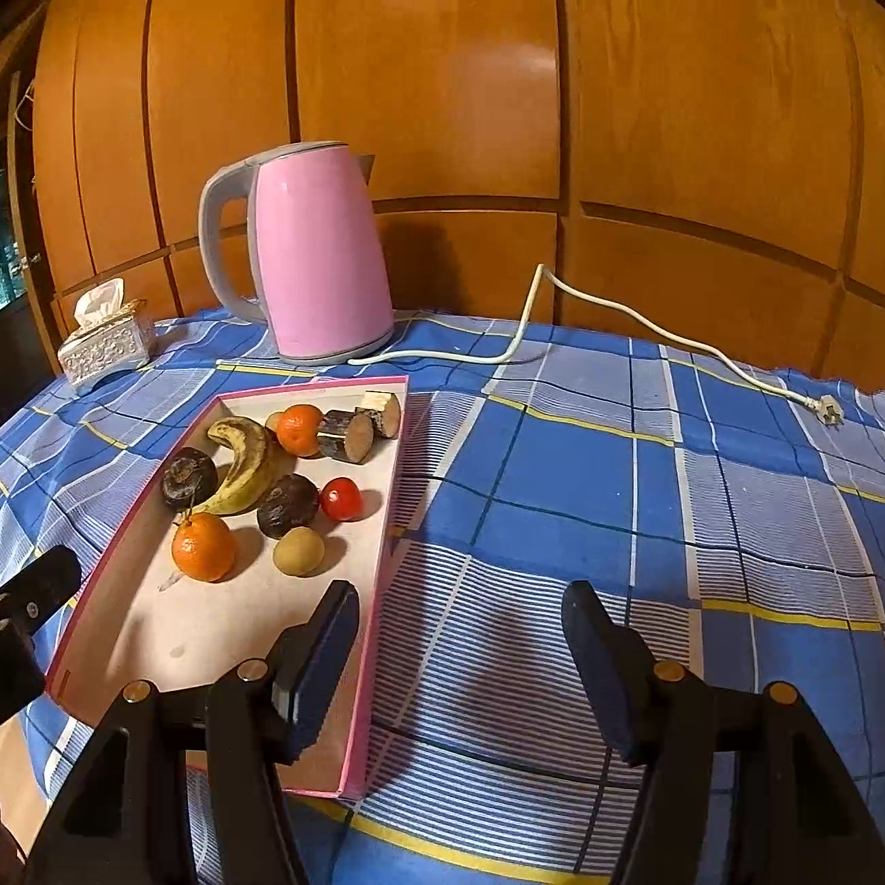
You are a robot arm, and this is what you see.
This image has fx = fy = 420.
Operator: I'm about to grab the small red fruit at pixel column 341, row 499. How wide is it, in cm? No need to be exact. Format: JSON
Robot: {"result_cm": 3}
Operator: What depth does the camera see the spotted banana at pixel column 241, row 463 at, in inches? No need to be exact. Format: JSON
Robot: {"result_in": 10}
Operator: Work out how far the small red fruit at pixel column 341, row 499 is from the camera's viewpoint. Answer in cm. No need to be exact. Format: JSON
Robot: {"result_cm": 24}
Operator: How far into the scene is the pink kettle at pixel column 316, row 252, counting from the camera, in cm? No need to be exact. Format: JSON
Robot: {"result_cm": 35}
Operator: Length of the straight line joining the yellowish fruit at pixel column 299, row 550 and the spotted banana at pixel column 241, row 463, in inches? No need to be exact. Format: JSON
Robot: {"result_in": 4}
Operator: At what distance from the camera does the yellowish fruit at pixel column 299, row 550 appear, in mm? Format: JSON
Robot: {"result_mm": 209}
